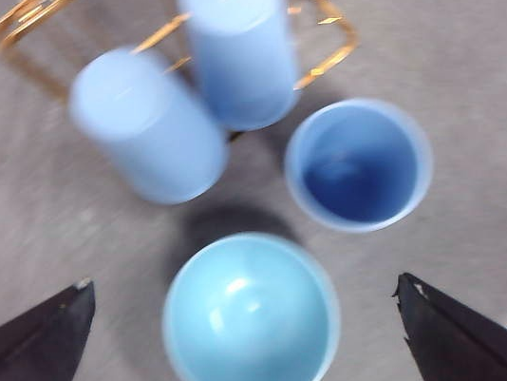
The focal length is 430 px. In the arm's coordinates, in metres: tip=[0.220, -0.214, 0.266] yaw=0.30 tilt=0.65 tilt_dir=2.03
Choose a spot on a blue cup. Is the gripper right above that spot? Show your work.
Blue cup: at (252, 317)
Where the gripper would land: (283, 304)
Error right in the image ≈ -0.025 m
Error up in the image ≈ -0.010 m
Image right, in the arm's axes = (cos(yaw), sin(yaw)) = (cos(0.30), sin(0.30)) = (0.955, 0.296)
Image up, in the arm's axes = (-sin(yaw), cos(yaw)) = (-0.296, 0.955)
Move = error right × image right + error up × image up = -0.025 × (0.955, 0.296) + (-0.010) × (-0.296, 0.955) = (-0.021, -0.017) m
Target = tip + move = (0.220, -0.214) + (-0.021, -0.017) = (0.199, -0.231) m
Length of the move = √((-0.021)² + (-0.017)²) = 0.027 m
Lined up (within 0.02 m)? 0.027 ≥ 0.02, so no
